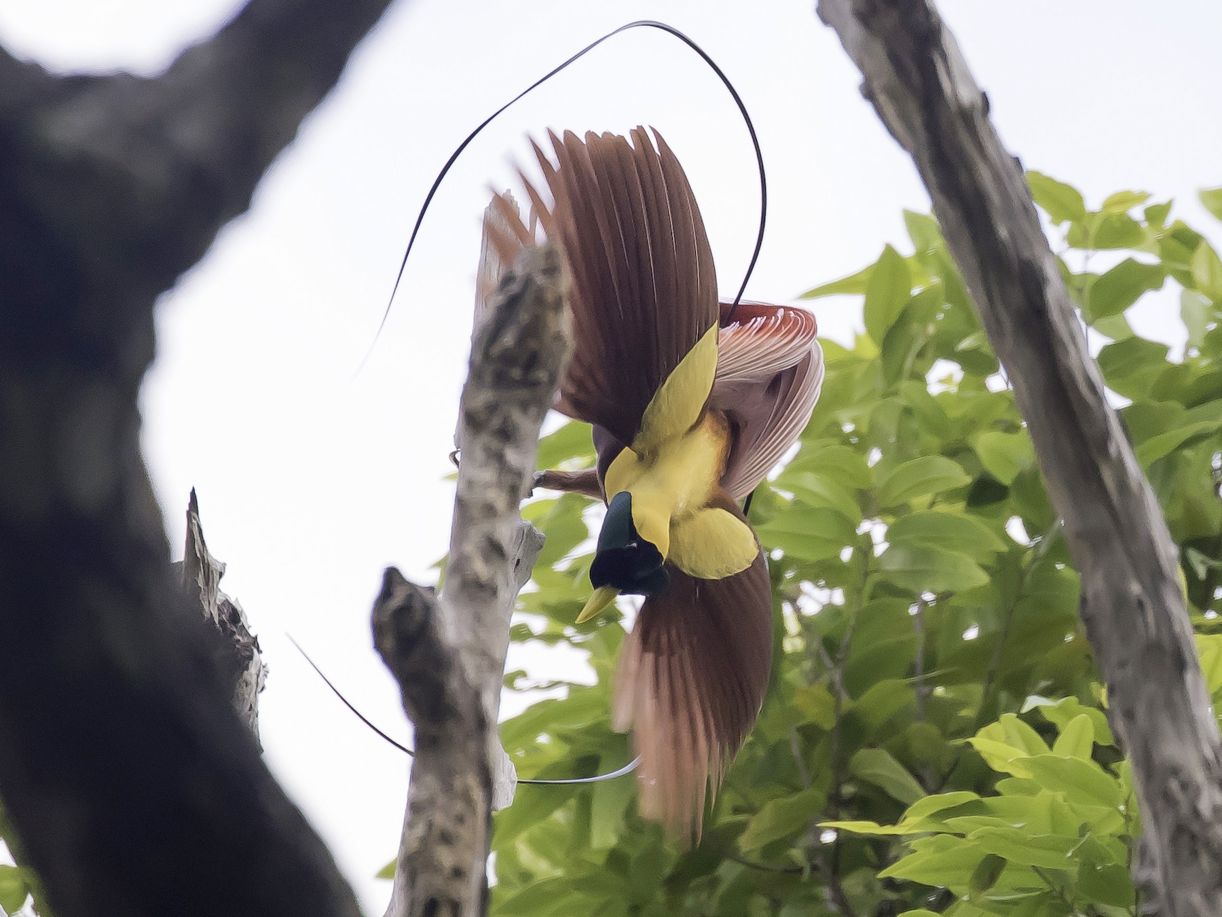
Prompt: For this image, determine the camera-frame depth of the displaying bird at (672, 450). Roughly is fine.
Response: approx. 95cm

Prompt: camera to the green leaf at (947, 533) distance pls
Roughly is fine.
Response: approx. 108cm

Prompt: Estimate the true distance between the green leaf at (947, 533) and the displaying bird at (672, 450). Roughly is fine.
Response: approx. 24cm

